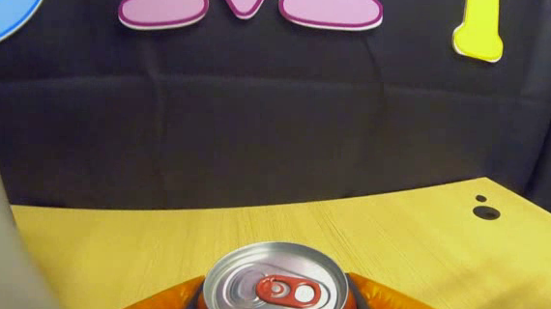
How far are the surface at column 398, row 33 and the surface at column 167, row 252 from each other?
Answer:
514 mm
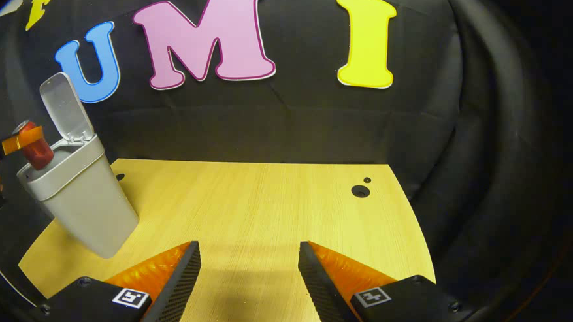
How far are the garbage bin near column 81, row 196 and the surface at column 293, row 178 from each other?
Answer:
567 mm
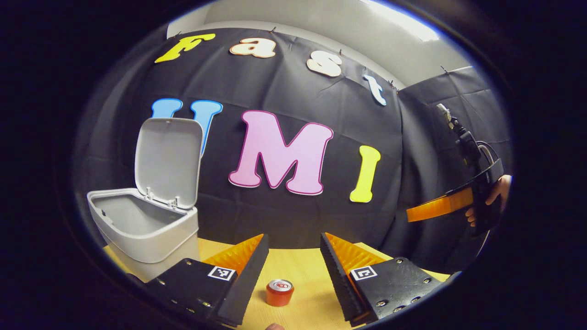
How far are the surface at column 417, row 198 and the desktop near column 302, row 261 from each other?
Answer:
739 mm
